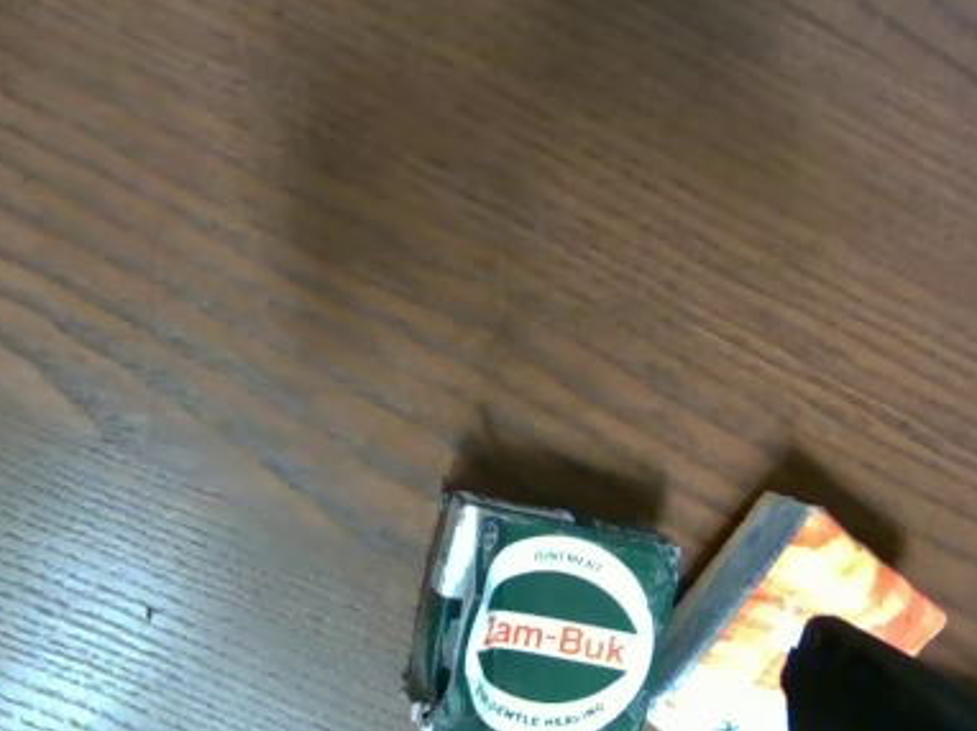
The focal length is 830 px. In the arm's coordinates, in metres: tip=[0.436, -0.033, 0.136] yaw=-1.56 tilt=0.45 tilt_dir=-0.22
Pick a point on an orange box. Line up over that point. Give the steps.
Orange box: pixel (832, 591)
Spot straight below the gripper: (318, 482)
Gap right in the picture ≈ 0.137 m
Gap up in the picture ≈ -0.026 m
Picture right, in the arm's axes = (cos(yaw), sin(yaw)) = (cos(-1.56), sin(-1.56)) = (0.011, -1.000)
Picture up, in the arm's axes = (-sin(yaw), cos(yaw)) = (1.000, 0.011)
Move = gap right × picture right + gap up × picture up = 0.137 × (0.011, -1.000) + (-0.026) × (1.000, 0.011) = (-0.024, -0.137) m
New position = tip + move = (0.436, -0.033) + (-0.024, -0.137) = (0.412, -0.170) m
Distance to move = √((-0.024)² + (-0.137)²) = 0.139 m
Already lined up (within 0.02 m)? 0.139 ≥ 0.02, so no
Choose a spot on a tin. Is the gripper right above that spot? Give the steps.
Tin: pixel (566, 642)
Spot straight below the gripper: (318, 482)
Gap right in the picture ≈ 0.064 m
Gap up in the picture ≈ -0.038 m
Picture right, in the arm's axes = (cos(yaw), sin(yaw)) = (cos(-1.56), sin(-1.56)) = (0.011, -1.000)
Picture up, in the arm's axes = (-sin(yaw), cos(yaw)) = (1.000, 0.011)
Move = gap right × picture right + gap up × picture up = 0.064 × (0.011, -1.000) + (-0.038) × (1.000, 0.011) = (-0.037, -0.064) m
New position = tip + move = (0.436, -0.033) + (-0.037, -0.064) = (0.399, -0.097) m
Distance to move = √((-0.037)² + (-0.064)²) = 0.074 m
Lined up (within 0.02 m)? 0.074 ≥ 0.02, so no
